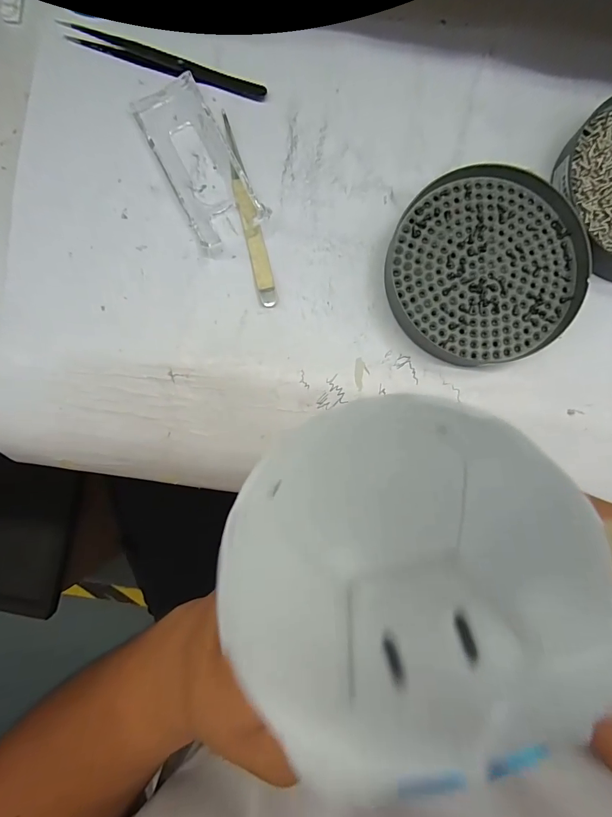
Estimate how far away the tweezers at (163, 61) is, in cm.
24.6
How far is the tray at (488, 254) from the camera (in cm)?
23.4
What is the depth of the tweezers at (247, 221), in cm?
24.4
